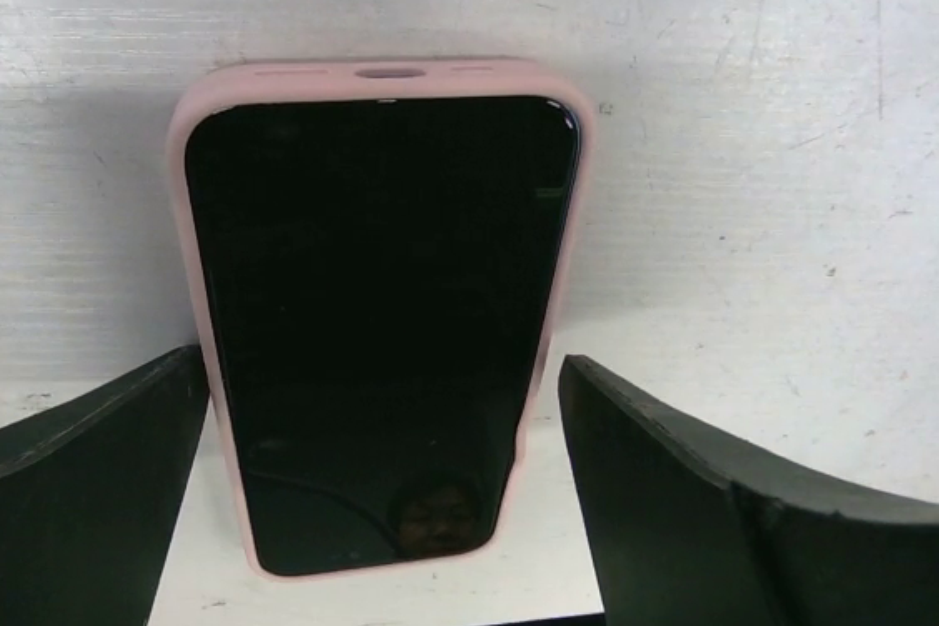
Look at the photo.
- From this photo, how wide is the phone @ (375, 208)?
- 7.4 cm
